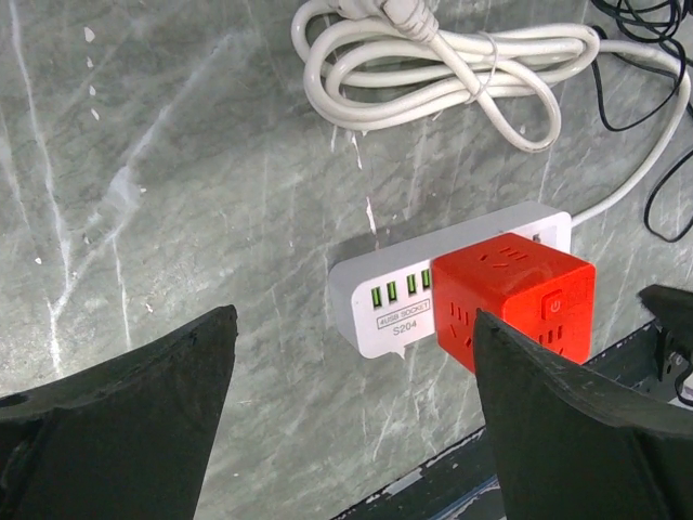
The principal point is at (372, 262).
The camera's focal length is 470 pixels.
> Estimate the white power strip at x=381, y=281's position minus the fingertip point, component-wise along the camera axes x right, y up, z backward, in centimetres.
(1.1, 0.8, -9.8)
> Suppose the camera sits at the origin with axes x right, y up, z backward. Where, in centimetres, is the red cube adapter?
(6.6, -0.7, -22.6)
